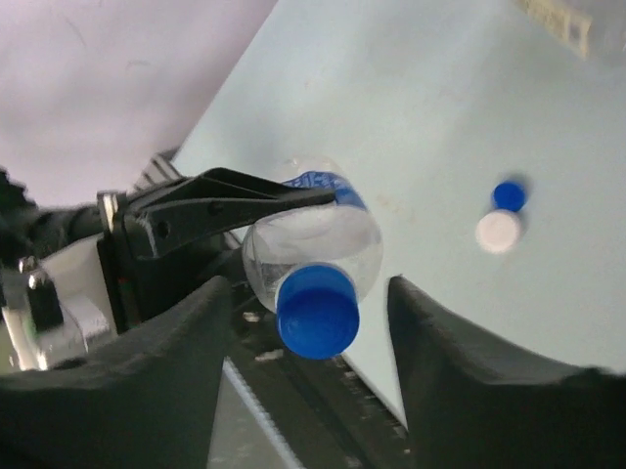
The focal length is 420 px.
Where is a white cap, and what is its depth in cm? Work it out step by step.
Pixel: (500, 225)
Endpoints: (498, 210), (498, 253)
Apparent span = 253 − 210 = 43 px
True span ≈ 4.2 cm
Distance from the camera = focal length × true span ÷ apparent span = 420 × 4.2 ÷ 43 = 41.0 cm
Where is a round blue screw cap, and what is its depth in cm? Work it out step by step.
Pixel: (509, 192)
Endpoints: (493, 192), (525, 199)
Apparent span = √((525 − 493)² + (199 − 192)²) = 33 px
True span ≈ 3.0 cm
Distance from the camera = focal length × true span ÷ apparent span = 420 × 3.0 ÷ 33 = 38.2 cm
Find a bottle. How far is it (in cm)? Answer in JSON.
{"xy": [313, 248], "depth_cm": 19.3}
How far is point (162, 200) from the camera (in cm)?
19.6
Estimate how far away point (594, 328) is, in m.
0.355
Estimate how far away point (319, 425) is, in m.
0.466
